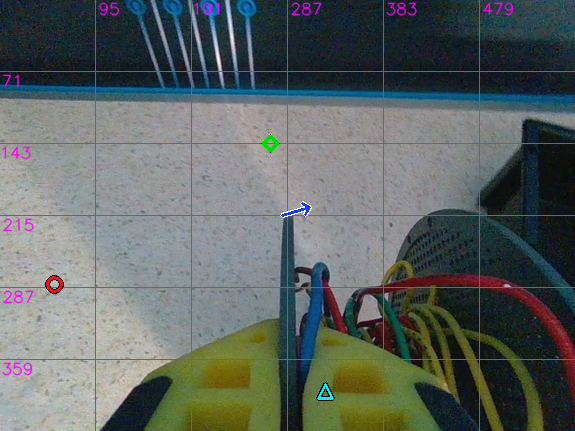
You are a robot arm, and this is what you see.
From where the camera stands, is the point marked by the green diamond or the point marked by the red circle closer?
the point marked by the red circle
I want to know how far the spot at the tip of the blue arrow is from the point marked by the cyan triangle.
10.5 inches
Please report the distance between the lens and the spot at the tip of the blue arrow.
12.8 inches
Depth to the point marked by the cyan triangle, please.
2.4 inches
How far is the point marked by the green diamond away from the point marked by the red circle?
9.2 inches
